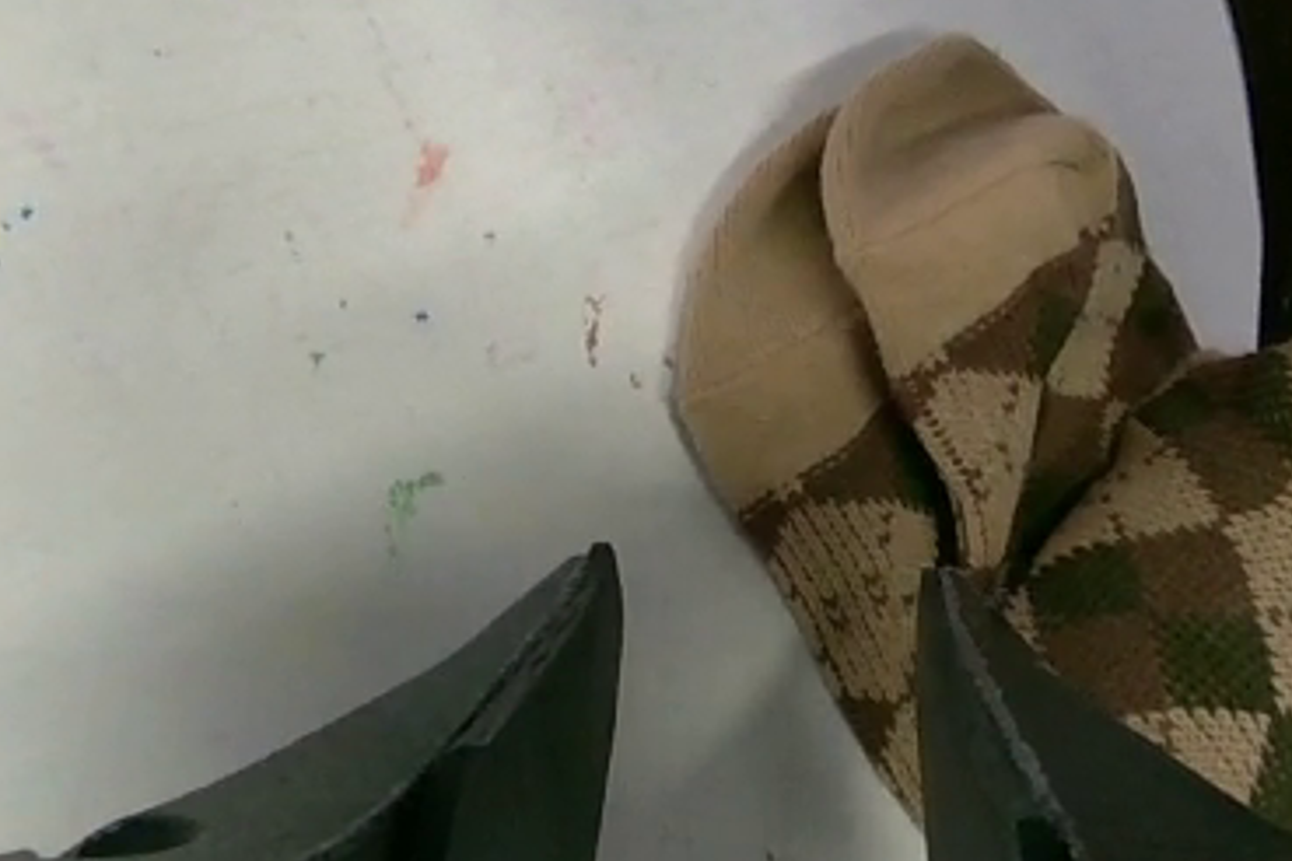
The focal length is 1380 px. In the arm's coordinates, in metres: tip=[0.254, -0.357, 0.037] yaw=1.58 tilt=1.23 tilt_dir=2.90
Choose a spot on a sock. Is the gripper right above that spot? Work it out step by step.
Sock: at (1108, 495)
Where the gripper would land: (661, 618)
Gap right in the image ≈ 0.053 m
Gap up in the image ≈ 0.019 m
Image right, in the arm's axes = (cos(yaw), sin(yaw)) = (cos(1.58), sin(1.58)) = (-0.009, 1.000)
Image up, in the arm's axes = (-sin(yaw), cos(yaw)) = (-1.000, -0.009)
Move = gap right × image right + gap up × image up = 0.053 × (-0.009, 1.000) + 0.019 × (-1.000, -0.009) = (-0.019, 0.053) m
New position = tip + move = (0.254, -0.357) + (-0.019, 0.053) = (0.235, -0.304) m
Distance to move = √((-0.019)² + 0.053²) = 0.056 m
Lined up (within 0.02 m)? 0.056 ≥ 0.02, so no
